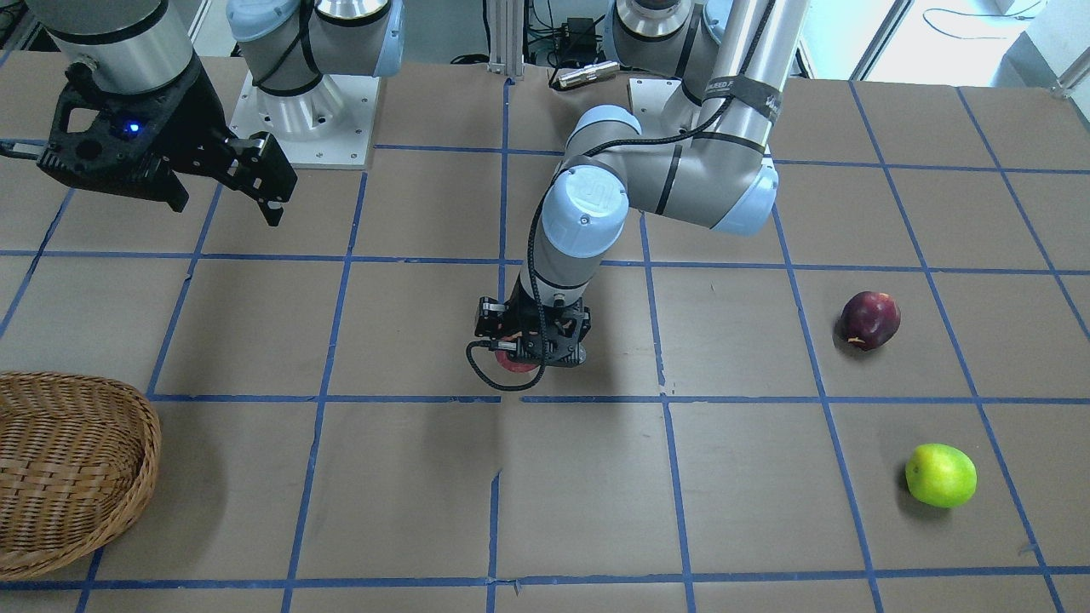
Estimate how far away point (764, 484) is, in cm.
81.0
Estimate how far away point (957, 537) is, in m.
0.783
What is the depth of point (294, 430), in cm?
81.4
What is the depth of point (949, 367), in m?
0.907
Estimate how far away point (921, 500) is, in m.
0.785
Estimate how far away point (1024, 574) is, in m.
0.768
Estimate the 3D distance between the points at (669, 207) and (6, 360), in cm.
94.0
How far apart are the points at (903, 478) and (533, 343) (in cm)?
57.1
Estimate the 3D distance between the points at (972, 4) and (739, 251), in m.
2.695
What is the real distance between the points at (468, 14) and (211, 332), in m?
1.874
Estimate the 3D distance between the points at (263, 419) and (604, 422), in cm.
47.5
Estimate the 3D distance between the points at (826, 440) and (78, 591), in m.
0.976
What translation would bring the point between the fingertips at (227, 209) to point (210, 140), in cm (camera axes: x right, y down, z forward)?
3.9, -3.8, -9.8
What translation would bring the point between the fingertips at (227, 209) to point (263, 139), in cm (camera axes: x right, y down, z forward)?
7.4, -4.4, -8.3
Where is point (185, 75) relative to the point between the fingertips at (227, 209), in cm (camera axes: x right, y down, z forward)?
4.3, -7.4, -13.8
